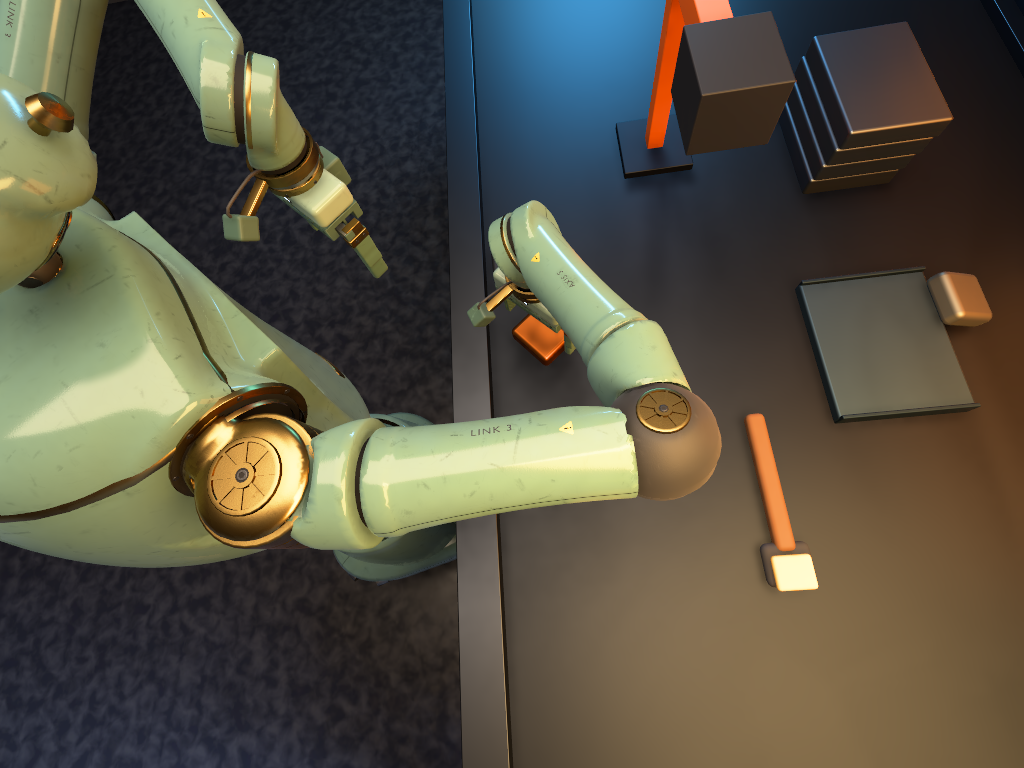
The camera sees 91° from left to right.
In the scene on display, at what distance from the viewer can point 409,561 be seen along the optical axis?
124.9cm

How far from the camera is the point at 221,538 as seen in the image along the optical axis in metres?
0.378

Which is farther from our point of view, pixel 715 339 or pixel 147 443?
pixel 715 339

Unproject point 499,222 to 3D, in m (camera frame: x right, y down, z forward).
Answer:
(-0.014, -0.180, 0.558)

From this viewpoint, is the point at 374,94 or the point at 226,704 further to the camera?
the point at 374,94

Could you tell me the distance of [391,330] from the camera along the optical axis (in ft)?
6.079

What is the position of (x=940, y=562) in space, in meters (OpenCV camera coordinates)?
(0.553, 0.230, 0.647)

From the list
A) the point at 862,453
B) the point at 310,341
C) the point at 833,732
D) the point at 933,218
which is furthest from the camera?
the point at 310,341

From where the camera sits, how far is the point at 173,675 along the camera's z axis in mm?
1545

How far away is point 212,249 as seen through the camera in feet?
6.856

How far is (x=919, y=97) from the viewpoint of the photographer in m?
0.720

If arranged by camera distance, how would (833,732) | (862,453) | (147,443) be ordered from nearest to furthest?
(147,443) → (833,732) → (862,453)

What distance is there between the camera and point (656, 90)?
79.2cm

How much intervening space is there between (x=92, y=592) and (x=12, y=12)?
1825mm

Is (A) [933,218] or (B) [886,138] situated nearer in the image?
(B) [886,138]

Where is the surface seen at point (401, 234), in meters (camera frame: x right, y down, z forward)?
(-0.439, -0.594, 1.993)

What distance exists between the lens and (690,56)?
51.4 cm

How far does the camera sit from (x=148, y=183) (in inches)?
89.17

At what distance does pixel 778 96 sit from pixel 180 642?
6.620 feet

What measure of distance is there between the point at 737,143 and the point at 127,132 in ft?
9.633

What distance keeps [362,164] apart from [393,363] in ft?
3.115

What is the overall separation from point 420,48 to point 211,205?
118.9 centimetres

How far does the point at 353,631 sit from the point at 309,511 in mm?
1370
